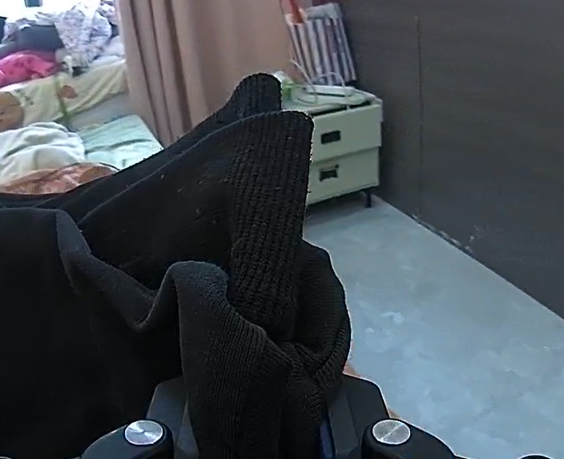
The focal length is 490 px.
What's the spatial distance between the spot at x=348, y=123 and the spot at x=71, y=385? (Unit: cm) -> 156.6 centimeters
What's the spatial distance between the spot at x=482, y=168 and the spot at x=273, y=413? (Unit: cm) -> 133.2 centimeters
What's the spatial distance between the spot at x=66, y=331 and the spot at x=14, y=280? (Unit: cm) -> 2.7 centimeters
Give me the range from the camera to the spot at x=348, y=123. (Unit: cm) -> 163.3 centimeters
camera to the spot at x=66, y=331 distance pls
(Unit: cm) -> 14.3 centimeters
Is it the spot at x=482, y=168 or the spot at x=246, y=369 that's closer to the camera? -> the spot at x=246, y=369
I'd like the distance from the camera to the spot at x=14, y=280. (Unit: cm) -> 15.0 centimeters
